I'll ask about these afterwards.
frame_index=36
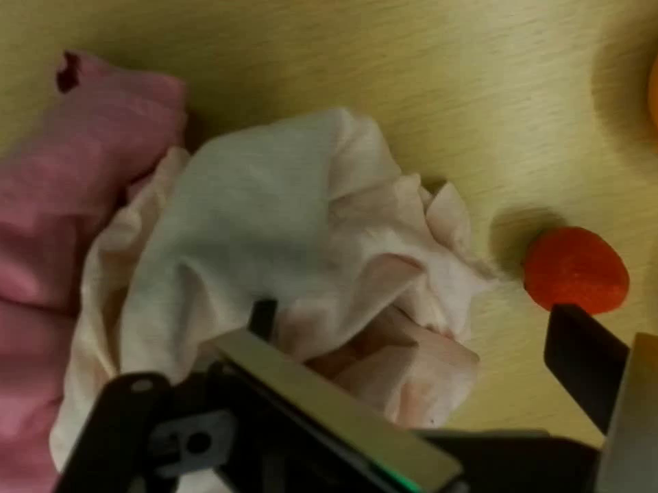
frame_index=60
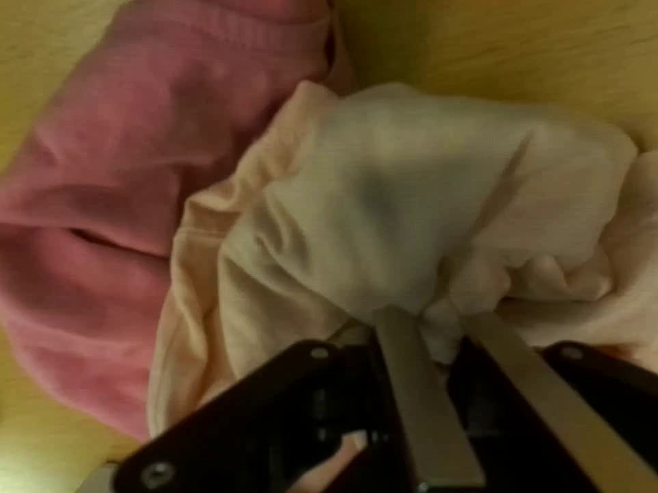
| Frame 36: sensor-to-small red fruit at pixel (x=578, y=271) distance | 228 mm |
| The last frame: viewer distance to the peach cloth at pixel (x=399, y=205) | 130 mm |
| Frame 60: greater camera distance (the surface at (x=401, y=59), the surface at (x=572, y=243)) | the surface at (x=401, y=59) |
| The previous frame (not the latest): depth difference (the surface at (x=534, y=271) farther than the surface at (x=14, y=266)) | 76 mm |
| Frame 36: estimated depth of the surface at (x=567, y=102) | 242 mm |
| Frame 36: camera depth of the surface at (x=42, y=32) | 211 mm |
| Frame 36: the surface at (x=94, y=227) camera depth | 186 mm |
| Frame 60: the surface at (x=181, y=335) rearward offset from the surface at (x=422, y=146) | 35 mm |
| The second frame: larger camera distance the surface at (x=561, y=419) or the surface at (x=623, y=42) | the surface at (x=623, y=42) |
